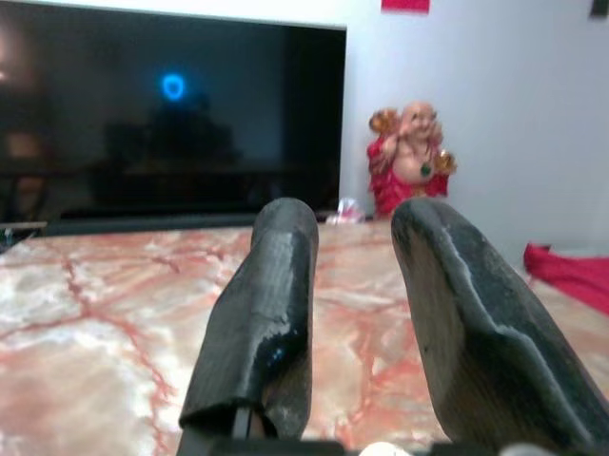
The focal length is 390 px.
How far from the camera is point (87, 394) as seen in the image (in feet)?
1.165

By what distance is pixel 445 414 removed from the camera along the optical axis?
0.076 meters

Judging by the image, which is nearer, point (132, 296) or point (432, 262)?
point (432, 262)

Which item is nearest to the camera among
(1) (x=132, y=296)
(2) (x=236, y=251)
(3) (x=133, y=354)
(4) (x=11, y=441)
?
(4) (x=11, y=441)

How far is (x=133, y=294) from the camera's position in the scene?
0.547m

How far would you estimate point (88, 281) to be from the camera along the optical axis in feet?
1.925

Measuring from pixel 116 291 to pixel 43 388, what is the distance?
8.10 inches

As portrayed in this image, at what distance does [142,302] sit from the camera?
0.527m

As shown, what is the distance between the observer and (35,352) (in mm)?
415

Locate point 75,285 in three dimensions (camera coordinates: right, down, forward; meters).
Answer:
(-0.350, 0.093, 0.572)

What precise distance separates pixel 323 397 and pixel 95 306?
1.122 feet

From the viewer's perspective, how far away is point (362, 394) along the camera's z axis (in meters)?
0.365

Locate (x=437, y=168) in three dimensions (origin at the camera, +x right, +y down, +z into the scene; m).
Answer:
(0.471, -0.201, 1.368)

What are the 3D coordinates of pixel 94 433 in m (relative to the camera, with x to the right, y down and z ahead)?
(-0.176, 0.174, 0.314)

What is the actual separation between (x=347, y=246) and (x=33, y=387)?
550 millimetres

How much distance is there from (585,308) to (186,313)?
56.5cm

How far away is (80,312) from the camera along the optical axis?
498 mm

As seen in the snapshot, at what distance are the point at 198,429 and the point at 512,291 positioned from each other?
0.056m

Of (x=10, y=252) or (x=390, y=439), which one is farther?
(x=10, y=252)

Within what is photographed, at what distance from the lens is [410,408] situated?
34.8 cm

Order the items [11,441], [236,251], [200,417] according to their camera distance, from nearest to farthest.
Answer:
[200,417], [11,441], [236,251]

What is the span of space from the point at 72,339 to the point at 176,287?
0.530 ft

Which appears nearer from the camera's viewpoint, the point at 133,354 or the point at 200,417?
the point at 200,417
